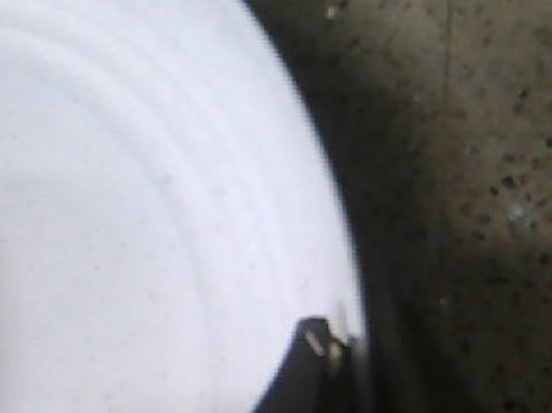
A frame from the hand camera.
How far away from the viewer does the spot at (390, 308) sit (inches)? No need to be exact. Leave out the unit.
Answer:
5
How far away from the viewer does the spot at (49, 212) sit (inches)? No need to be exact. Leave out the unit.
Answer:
7
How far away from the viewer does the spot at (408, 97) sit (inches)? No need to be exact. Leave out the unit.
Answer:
6
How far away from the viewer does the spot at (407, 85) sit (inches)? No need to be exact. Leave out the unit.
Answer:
6
